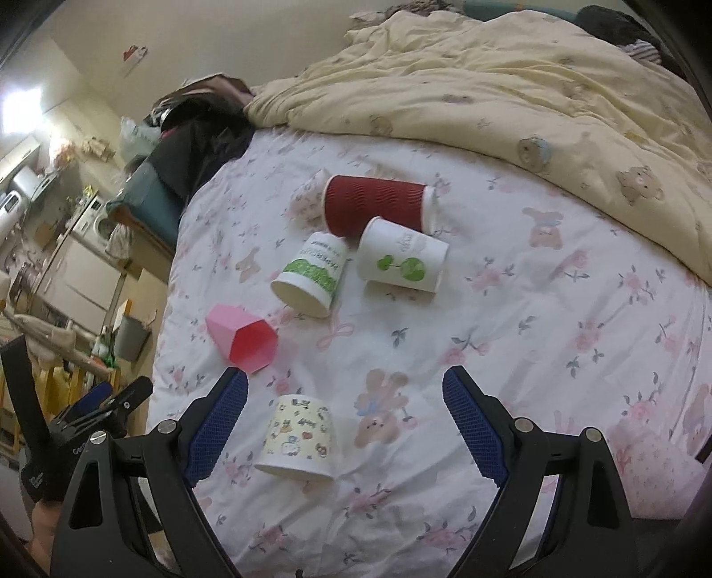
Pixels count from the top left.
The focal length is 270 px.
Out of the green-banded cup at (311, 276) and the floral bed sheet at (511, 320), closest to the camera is the floral bed sheet.
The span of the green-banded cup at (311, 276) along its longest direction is 9.7 centimeters.
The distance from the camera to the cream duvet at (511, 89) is 31.7 centimeters.
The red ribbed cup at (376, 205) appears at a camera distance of 30.2 centimeters.
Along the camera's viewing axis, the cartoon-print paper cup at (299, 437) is 19.9 centimeters out.
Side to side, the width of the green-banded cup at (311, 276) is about 6.2 centimeters.
